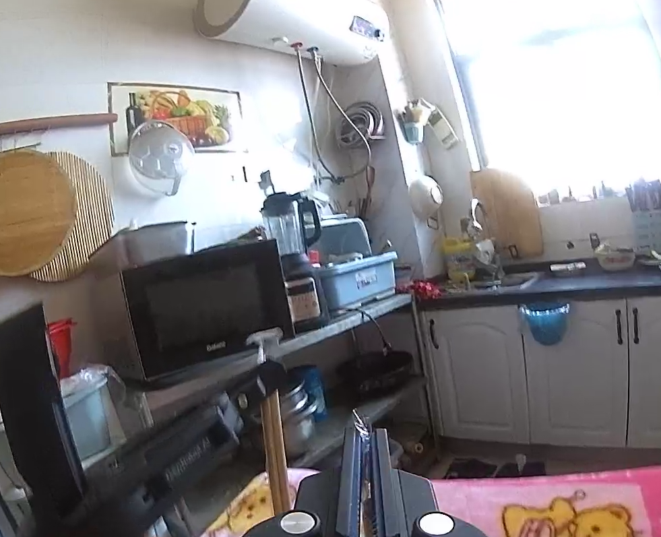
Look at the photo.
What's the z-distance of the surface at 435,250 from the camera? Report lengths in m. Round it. 2.06 m
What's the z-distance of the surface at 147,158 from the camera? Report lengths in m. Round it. 1.27 m
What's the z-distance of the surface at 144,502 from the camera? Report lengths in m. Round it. 0.12 m
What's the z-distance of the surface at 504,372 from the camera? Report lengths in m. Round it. 1.46 m
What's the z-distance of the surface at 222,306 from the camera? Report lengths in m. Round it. 0.95 m
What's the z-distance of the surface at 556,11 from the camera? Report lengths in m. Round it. 1.66 m
